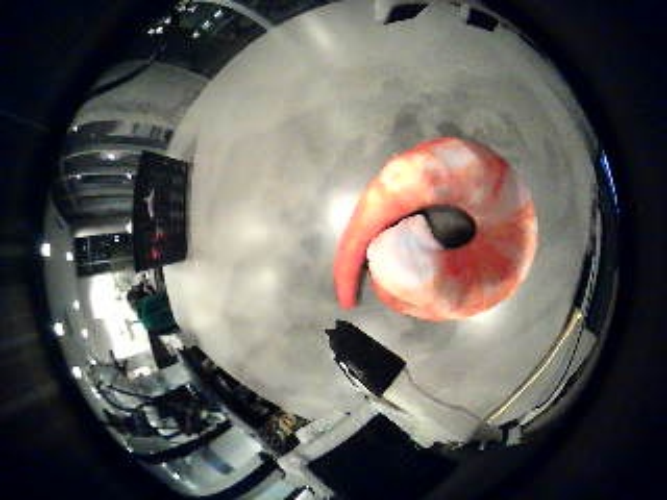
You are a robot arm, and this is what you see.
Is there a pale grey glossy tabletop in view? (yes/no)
yes

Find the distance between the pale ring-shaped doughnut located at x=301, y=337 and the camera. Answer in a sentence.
This photo doesn't show any pale ring-shaped doughnut.

